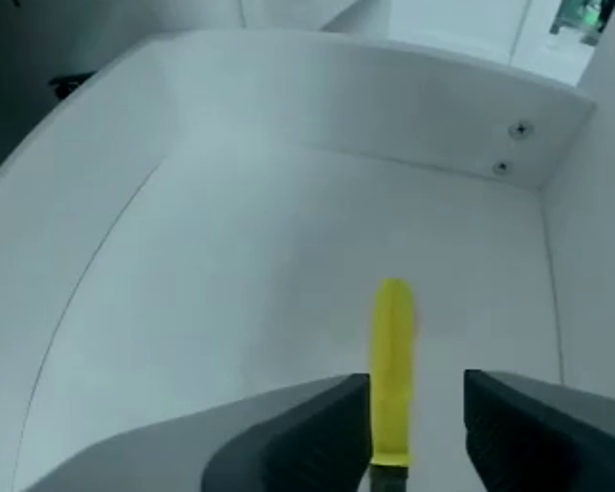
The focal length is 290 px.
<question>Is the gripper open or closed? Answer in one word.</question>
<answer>Open</answer>
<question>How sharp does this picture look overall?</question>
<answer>Slightly blurry and soft</answer>
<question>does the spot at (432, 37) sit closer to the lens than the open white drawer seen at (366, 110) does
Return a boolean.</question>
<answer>False</answer>
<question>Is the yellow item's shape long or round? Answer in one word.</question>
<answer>Long</answer>
